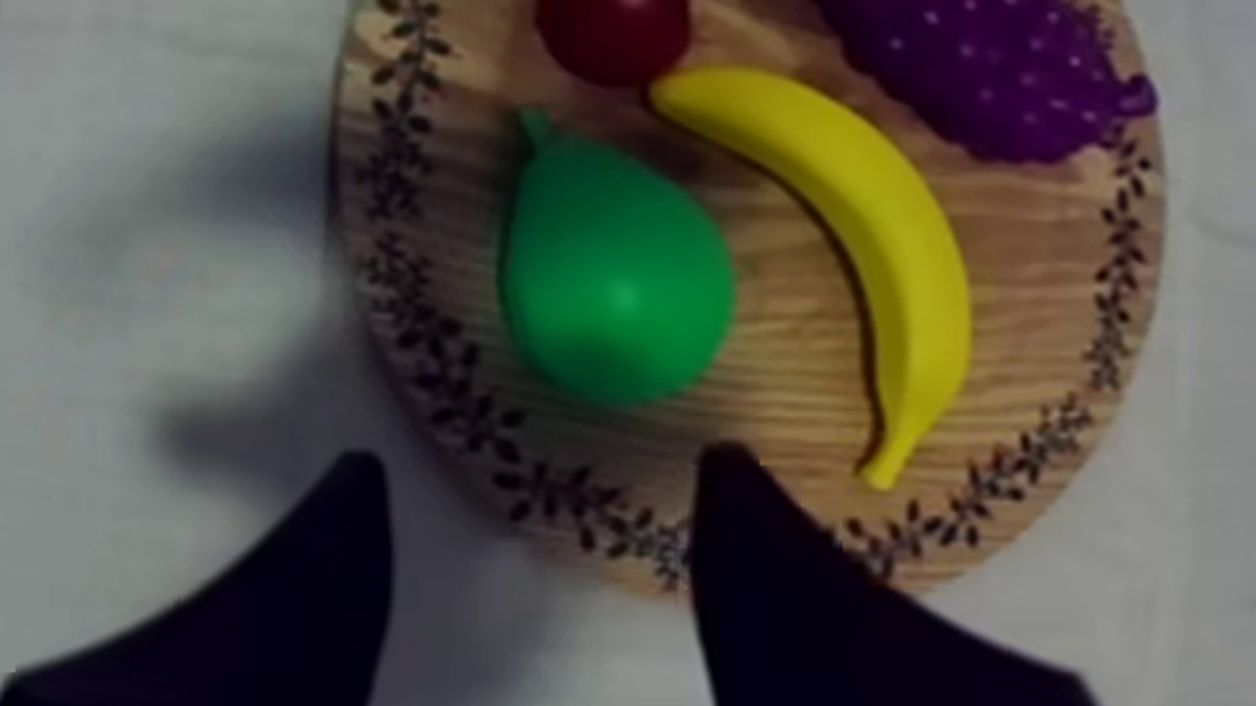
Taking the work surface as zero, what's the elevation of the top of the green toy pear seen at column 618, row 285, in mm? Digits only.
53
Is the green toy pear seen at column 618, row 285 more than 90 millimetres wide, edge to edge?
no
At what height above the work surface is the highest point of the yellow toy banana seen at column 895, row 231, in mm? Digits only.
34
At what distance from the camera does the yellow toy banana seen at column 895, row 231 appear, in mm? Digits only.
290
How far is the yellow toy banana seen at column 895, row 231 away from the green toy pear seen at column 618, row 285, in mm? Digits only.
92
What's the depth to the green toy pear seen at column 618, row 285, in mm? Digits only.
254
